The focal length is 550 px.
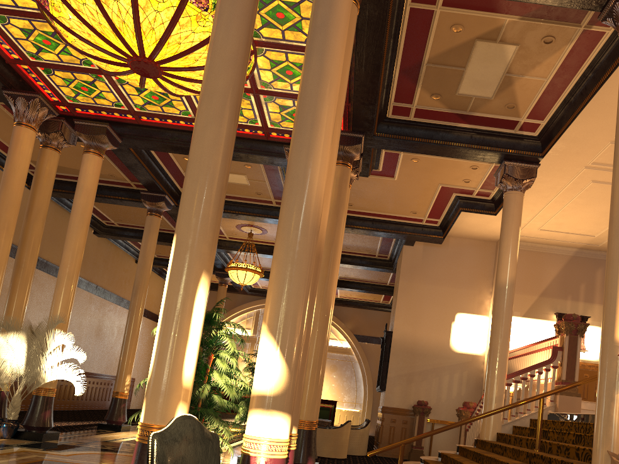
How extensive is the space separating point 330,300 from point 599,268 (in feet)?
31.3

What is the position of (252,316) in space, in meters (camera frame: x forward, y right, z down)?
(26.37, -2.69, 4.04)

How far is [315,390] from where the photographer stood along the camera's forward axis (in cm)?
873

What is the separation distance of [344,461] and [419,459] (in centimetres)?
286

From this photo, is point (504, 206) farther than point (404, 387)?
No

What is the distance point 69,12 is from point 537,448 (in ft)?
27.5

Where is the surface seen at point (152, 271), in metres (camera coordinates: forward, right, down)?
(24.06, -6.64, 1.71)

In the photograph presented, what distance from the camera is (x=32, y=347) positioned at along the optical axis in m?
9.66

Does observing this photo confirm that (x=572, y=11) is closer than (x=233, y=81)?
No

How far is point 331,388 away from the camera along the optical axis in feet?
82.3

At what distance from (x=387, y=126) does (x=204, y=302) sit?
633 centimetres

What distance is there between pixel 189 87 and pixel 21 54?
297 centimetres

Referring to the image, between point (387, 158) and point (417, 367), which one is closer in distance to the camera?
point (387, 158)

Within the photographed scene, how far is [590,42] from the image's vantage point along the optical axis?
7.33 meters

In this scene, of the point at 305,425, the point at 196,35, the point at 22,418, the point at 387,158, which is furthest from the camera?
the point at 22,418

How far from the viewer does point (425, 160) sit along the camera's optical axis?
1114cm

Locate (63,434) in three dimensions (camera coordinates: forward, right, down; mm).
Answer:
(10957, -4923, 4060)

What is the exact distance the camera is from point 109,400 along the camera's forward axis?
69.9 ft

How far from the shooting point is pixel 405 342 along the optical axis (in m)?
14.7

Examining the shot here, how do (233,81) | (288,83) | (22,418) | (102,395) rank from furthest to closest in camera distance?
1. (102,395)
2. (22,418)
3. (288,83)
4. (233,81)

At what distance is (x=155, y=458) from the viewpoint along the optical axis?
2515 mm

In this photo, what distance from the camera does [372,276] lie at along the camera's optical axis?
68.4 feet

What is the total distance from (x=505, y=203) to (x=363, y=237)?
6836 mm
